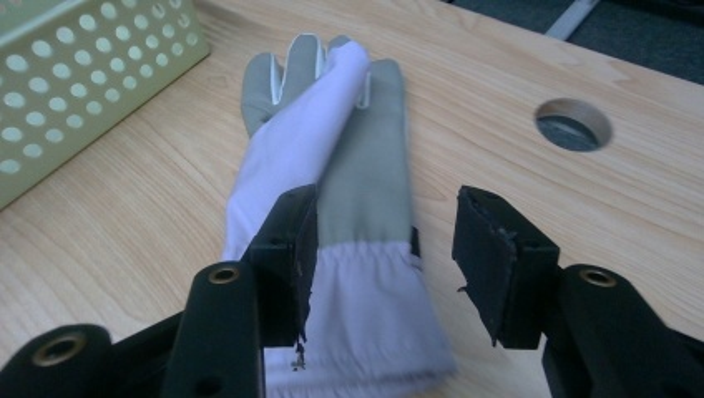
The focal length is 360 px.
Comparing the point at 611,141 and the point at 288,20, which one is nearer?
the point at 611,141

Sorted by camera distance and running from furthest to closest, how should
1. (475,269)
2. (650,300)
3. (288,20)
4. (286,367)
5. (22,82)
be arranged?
(288,20) > (22,82) > (650,300) > (286,367) > (475,269)

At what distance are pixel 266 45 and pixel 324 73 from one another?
0.437ft

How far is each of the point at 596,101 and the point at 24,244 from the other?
1.268 feet

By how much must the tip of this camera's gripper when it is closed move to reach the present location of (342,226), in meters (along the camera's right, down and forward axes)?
(-0.013, 0.005, 0.067)

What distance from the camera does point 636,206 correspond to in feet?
0.683

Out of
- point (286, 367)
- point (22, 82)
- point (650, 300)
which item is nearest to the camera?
point (286, 367)

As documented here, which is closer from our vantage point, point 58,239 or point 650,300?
point 650,300

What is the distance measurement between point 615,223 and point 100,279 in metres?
0.293

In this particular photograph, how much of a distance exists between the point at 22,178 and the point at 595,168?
363 millimetres

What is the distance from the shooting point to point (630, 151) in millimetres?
230

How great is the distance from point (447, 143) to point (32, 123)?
10.24 inches

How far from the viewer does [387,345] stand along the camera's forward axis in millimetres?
147

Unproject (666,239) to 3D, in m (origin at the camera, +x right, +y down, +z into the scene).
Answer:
(0.174, 0.022, 0.196)

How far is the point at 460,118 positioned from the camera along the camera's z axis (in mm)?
253

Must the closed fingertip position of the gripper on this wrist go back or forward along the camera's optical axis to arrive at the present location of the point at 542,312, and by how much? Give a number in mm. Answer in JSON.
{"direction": "back", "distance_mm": 37}

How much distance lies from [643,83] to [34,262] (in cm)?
42.0

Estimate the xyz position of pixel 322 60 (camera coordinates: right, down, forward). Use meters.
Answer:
(-0.020, -0.102, 0.263)

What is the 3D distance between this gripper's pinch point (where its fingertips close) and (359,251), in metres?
0.061

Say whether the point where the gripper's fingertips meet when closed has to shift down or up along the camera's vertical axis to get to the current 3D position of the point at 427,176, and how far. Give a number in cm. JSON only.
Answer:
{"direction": "up", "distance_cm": 2.3}

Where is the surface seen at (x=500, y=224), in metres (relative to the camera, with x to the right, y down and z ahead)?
(0.033, 0.005, 0.079)

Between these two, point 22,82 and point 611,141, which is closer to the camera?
point 22,82

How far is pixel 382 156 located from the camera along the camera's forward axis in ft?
0.678

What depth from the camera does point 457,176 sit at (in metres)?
0.226

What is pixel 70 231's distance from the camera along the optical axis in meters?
0.219

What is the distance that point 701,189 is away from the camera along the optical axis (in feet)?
0.695

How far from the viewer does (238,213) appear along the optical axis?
0.617 ft
